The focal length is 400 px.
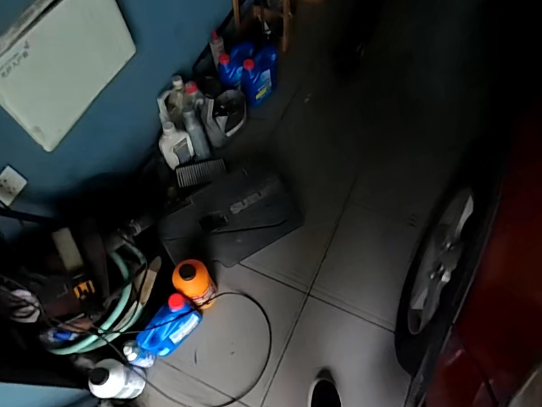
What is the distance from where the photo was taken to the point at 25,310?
99.7 centimetres

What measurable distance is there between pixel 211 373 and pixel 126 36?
1.058 m

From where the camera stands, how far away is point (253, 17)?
5.947 ft

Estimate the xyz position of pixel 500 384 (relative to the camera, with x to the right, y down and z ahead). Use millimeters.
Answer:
(362, 285, 636)

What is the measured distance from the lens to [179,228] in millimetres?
1350

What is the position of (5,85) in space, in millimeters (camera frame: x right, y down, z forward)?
(-600, -267, 913)

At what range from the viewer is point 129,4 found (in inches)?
44.76

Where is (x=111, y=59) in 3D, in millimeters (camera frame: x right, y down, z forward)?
(-452, -407, 1144)

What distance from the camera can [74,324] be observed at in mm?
1044

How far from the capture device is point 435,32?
210.5cm

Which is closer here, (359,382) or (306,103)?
(359,382)

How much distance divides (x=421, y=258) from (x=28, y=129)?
3.851 ft

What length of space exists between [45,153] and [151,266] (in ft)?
1.407

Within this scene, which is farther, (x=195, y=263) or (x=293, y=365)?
(x=293, y=365)

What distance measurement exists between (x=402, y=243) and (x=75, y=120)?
1110mm

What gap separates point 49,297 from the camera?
1.056 metres

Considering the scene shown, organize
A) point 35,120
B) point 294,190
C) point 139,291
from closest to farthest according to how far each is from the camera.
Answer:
point 35,120, point 139,291, point 294,190

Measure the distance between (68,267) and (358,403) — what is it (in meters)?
0.940

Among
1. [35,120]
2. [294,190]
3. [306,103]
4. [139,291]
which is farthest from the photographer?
[306,103]

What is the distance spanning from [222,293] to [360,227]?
51.7 cm

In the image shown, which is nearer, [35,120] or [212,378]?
[35,120]

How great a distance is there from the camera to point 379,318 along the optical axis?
4.262 ft

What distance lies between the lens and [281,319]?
1.364m
